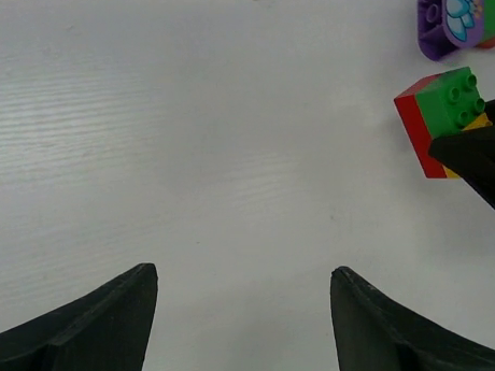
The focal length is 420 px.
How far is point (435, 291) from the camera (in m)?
0.355
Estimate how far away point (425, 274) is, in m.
0.352
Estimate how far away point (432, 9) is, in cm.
33.2
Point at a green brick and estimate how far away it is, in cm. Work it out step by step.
Position in the image: (450, 102)
Edge pixels: (421, 114), (478, 91)
Size in the image = sqrt((478 - 421)^2 + (114 - 91)^2) = 61 px
Real size: about 3.6 cm
Depth = focal length * real size / size in the image = 420 * 3.6 / 61 = 24.8 cm
